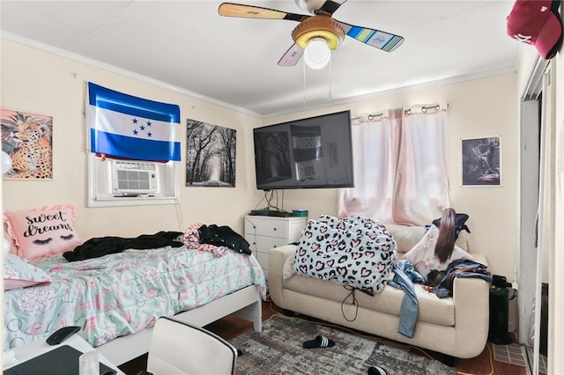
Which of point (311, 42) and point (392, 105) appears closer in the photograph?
point (311, 42)

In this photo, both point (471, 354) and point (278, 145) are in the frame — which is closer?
point (471, 354)

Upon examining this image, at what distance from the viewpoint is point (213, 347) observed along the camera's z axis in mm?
1079

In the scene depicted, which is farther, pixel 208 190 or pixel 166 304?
pixel 208 190

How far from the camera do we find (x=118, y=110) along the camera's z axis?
294 cm

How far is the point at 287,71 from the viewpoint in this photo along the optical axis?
3055 mm

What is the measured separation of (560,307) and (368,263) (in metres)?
1.58

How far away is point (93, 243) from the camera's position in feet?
7.98

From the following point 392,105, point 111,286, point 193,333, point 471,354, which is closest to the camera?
point 193,333

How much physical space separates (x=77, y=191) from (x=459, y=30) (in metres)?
3.28

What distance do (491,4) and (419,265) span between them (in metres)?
2.05

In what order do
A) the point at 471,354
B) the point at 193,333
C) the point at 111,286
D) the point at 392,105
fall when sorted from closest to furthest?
the point at 193,333 → the point at 111,286 → the point at 471,354 → the point at 392,105

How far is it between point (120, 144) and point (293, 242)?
2.13m

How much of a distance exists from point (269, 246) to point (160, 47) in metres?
2.43

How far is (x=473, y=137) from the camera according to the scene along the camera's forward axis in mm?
3078

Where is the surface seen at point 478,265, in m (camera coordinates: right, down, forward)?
(1.48, 0.59, 2.38)

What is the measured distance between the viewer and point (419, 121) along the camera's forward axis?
3.32m

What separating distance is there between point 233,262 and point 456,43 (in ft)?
8.21

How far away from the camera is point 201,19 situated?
7.07ft

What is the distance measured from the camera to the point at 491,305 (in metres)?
2.60

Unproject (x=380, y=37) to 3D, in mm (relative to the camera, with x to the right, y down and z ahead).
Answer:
(595, -909, 1913)

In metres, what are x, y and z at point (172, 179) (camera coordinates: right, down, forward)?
(-1.19, -0.09, 3.43)

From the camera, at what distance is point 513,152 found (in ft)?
9.51
